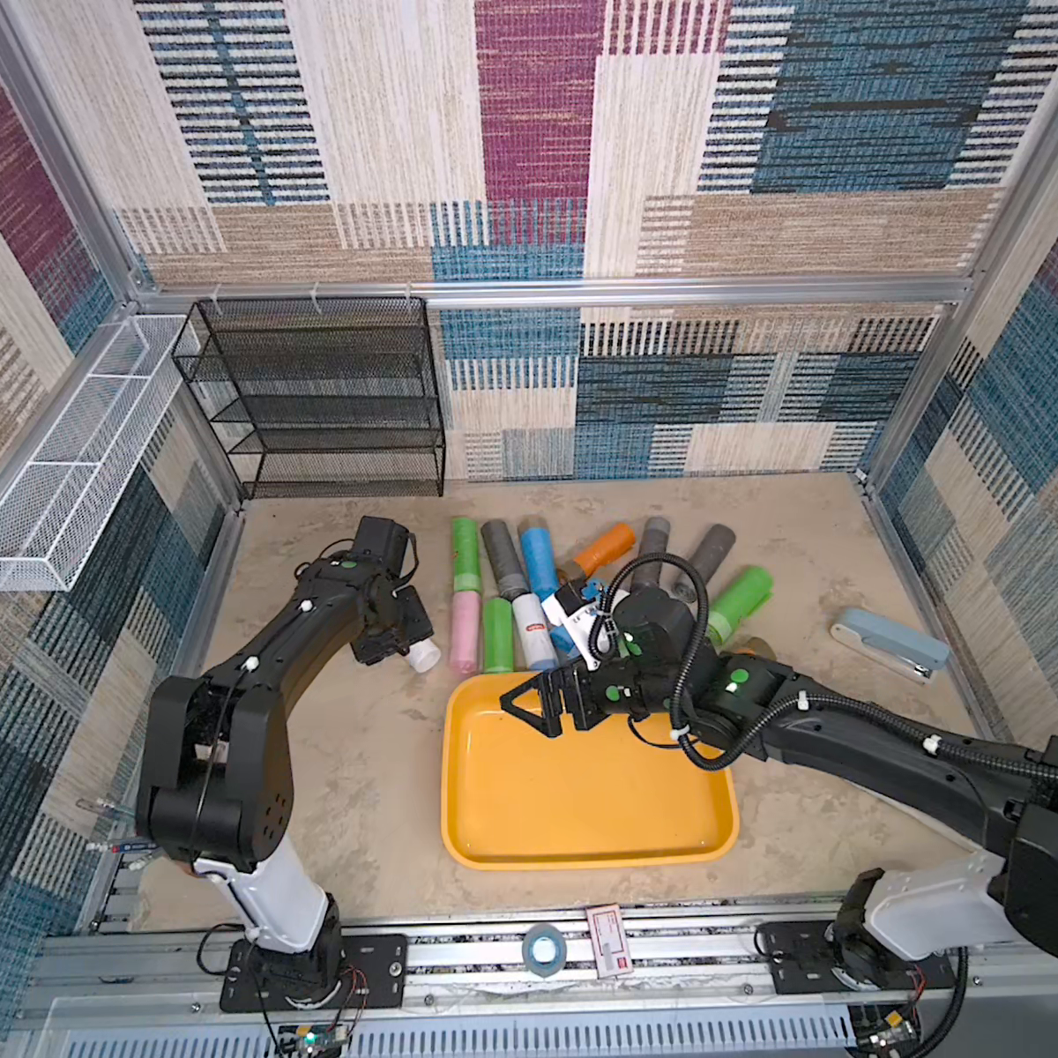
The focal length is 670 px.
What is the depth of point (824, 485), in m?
1.233
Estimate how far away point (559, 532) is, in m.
1.163
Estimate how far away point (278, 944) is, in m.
0.609
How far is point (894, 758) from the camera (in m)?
0.492
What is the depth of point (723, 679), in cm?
60.1
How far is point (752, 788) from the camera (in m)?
0.878
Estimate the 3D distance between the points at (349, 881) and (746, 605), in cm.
67.9
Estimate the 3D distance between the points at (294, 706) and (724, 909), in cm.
58.9
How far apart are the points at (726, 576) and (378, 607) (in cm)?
62.6
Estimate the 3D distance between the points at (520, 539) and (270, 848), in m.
0.705
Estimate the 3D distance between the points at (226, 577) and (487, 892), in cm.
67.1
